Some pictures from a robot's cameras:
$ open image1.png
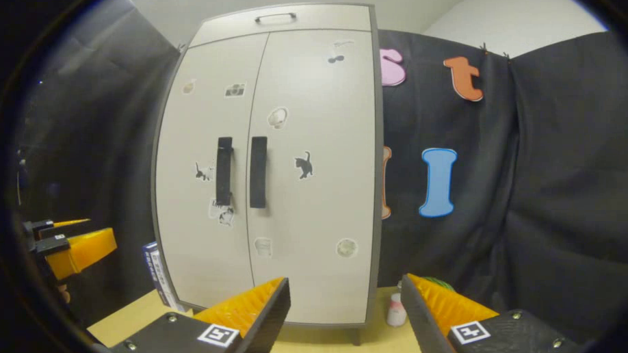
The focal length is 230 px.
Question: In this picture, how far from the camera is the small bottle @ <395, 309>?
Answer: roughly 52.5 cm

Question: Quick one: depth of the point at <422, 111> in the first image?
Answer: roughly 76.7 cm

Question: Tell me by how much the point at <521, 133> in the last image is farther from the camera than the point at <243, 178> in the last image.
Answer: roughly 22.6 cm

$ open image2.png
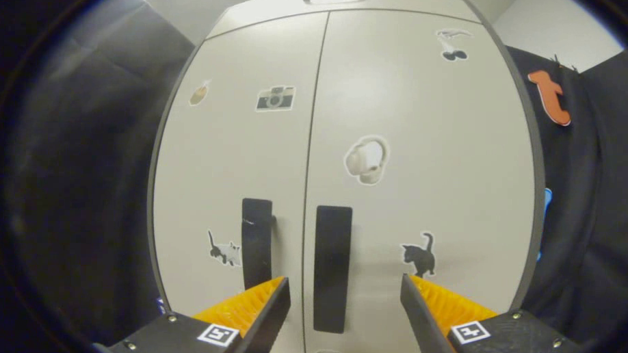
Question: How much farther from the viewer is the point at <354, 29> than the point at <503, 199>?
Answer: roughly 7.4 cm

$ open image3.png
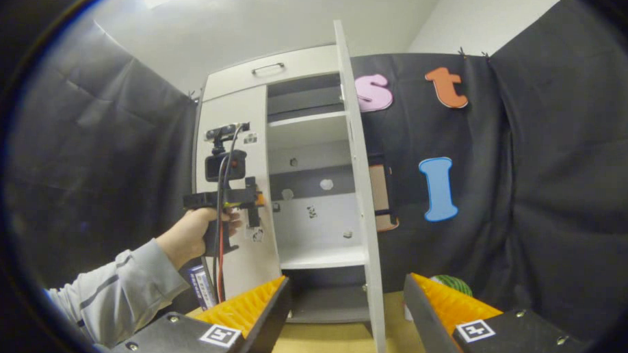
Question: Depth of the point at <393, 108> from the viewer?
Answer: roughly 92.4 cm

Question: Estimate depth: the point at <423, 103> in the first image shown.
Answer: roughly 76.4 cm

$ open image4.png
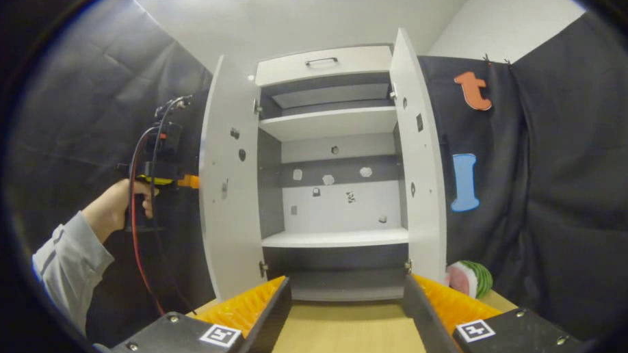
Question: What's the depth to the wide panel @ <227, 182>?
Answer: roughly 53.8 cm

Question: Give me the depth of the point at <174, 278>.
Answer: roughly 91.7 cm

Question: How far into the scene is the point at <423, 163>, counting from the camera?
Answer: roughly 42.0 cm

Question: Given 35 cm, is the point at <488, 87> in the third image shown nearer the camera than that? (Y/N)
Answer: N

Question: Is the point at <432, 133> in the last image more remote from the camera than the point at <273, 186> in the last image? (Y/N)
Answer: N

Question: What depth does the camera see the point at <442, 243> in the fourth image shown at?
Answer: roughly 32.6 cm

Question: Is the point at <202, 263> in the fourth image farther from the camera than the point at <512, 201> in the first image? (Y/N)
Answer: Y

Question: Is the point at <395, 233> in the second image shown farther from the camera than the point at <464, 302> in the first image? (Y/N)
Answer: Y

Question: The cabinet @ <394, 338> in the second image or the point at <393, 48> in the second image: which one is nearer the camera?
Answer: the cabinet @ <394, 338> in the second image

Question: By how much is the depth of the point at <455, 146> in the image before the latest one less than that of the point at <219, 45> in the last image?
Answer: 112.2 cm

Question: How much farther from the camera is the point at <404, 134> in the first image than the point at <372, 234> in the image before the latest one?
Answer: 51.2 cm

